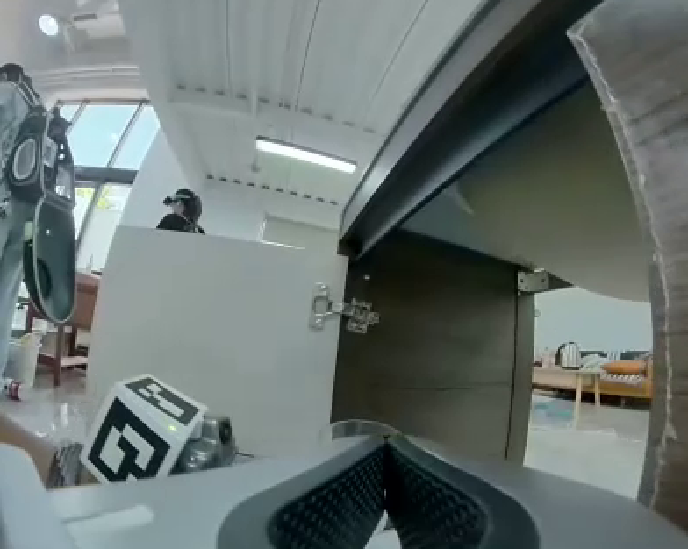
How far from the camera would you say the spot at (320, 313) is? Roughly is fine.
About 37 cm
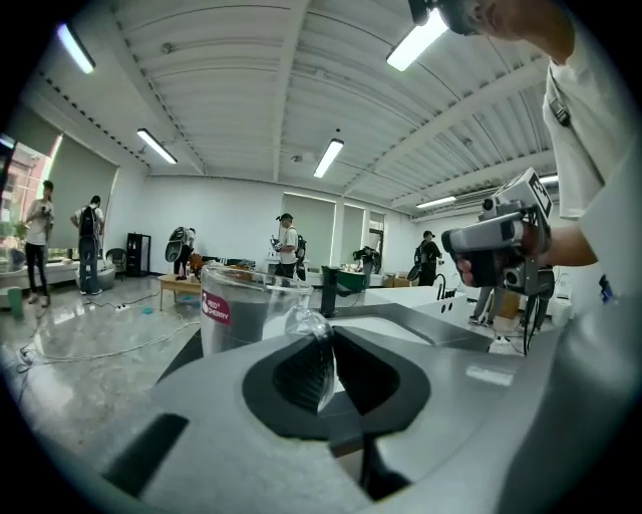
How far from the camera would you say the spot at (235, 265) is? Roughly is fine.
About 323 cm
